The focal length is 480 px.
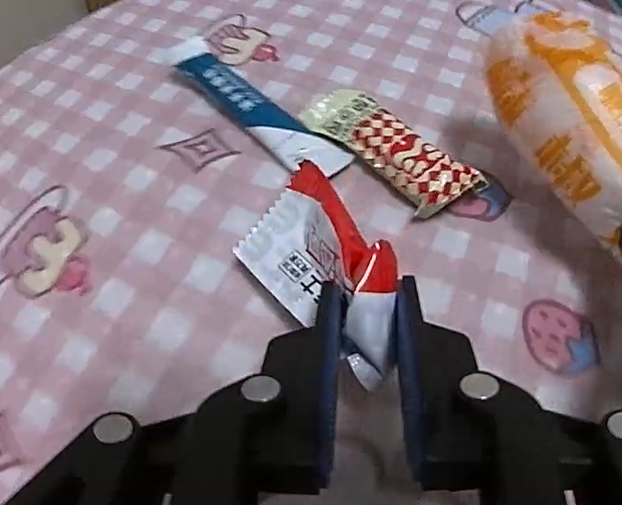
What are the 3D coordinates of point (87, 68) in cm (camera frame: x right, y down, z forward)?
(-12.5, -9.5, 22.9)

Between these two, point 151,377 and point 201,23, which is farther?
point 201,23

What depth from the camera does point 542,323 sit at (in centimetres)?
15.0

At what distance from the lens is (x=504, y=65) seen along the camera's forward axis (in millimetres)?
142

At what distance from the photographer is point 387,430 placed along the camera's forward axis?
5.28 inches

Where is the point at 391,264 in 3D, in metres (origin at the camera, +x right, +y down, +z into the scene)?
(0.019, 0.003, 0.113)

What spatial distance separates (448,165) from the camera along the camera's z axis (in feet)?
0.58

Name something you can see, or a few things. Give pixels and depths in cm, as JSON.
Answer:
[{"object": "blue-and-white sachet", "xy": [251, 109], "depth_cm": 19.4}, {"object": "red-patterned snack wrapper", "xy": [407, 160], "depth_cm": 17.6}, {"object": "pink checked round table", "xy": [63, 121], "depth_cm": 20.6}, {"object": "red-and-white wrapper", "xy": [317, 246], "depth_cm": 14.1}]

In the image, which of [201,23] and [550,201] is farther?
[201,23]

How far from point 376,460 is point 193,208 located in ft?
0.36

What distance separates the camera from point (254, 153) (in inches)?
7.63

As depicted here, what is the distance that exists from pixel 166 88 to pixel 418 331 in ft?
0.59

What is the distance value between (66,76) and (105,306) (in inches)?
5.71

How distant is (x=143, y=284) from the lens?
16.1cm

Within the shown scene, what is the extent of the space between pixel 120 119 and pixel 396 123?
126 mm

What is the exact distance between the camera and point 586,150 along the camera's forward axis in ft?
0.41

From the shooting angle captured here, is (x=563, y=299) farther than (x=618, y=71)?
Yes

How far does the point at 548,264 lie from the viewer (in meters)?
0.16
